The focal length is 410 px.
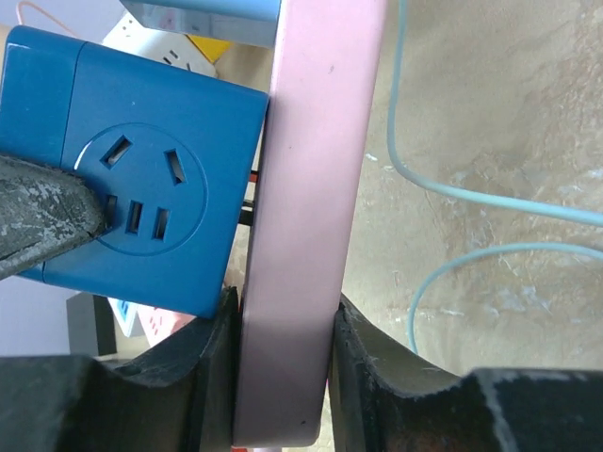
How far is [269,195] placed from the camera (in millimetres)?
106

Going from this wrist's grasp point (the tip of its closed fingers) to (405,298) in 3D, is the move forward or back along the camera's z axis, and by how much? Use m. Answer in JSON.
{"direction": "forward", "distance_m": 0.082}

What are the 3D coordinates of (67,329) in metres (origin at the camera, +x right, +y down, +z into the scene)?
(-0.430, 0.189, 0.732)

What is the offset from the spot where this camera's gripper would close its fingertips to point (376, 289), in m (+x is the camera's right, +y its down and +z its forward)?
(0.051, 0.010, 0.097)

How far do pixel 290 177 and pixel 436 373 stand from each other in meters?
0.057

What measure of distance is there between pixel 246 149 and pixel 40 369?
71mm

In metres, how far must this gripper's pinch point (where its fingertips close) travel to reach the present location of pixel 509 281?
0.110

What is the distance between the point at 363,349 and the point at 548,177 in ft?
0.453

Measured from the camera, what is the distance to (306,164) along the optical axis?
10.5cm

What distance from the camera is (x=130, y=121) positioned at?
91 mm

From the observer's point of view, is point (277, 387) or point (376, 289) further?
point (376, 289)

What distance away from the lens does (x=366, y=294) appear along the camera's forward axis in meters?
0.249

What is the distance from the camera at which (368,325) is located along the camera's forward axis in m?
0.107

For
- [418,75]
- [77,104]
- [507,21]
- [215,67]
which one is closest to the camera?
[77,104]

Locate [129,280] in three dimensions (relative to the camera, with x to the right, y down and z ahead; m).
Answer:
(-0.042, 0.013, 0.098)

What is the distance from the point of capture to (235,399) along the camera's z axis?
11.2 cm

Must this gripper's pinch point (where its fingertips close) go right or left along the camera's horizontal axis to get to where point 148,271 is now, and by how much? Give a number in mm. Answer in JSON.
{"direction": "left", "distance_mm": 31}

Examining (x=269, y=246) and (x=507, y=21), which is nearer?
(x=269, y=246)

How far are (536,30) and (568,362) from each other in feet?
0.472

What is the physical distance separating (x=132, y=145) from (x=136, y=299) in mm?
38

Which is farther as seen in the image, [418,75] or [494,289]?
[418,75]

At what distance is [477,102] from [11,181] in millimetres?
195

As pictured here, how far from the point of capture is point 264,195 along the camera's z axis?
0.106 meters

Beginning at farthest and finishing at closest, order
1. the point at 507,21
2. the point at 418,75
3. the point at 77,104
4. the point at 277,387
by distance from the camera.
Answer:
1. the point at 418,75
2. the point at 507,21
3. the point at 277,387
4. the point at 77,104

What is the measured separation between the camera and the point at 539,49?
18.2cm

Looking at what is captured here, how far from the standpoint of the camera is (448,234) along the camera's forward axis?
21.2cm

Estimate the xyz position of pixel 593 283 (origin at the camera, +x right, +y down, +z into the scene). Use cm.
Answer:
(11.8, 2.3, 16.6)
